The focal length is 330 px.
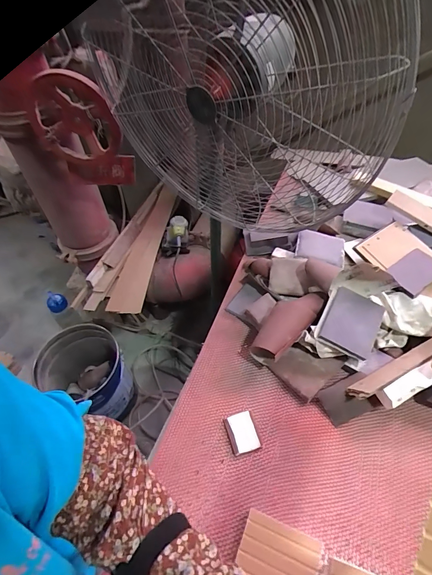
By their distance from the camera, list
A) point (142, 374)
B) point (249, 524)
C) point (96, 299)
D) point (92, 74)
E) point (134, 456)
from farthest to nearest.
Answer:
point (142, 374)
point (96, 299)
point (92, 74)
point (249, 524)
point (134, 456)

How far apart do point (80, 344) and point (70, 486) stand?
103.8cm

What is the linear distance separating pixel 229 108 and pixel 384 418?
69.1 cm

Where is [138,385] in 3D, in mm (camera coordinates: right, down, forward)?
(-326, 413, 1374)

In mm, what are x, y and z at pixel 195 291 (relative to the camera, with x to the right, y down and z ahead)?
(-91, 17, 1422)

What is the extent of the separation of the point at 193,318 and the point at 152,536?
1302 mm

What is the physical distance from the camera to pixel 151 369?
1431 millimetres

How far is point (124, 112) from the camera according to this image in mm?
776

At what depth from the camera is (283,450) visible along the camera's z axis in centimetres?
58.3

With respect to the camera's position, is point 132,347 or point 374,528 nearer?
point 374,528

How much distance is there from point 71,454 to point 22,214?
6.549 ft

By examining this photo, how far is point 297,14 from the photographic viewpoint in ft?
1.779

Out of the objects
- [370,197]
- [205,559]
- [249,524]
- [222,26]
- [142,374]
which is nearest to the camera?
[205,559]

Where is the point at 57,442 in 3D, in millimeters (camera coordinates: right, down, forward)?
(-130, 127, 266)

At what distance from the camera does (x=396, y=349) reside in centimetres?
66.5

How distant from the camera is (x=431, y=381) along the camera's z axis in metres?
0.564

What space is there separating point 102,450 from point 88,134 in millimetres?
828

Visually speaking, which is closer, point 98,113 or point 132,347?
point 98,113

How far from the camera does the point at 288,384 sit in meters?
0.646

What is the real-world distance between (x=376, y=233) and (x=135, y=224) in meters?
0.945

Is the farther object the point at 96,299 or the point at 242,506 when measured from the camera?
the point at 96,299

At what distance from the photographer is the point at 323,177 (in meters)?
1.052

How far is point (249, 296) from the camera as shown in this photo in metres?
0.798
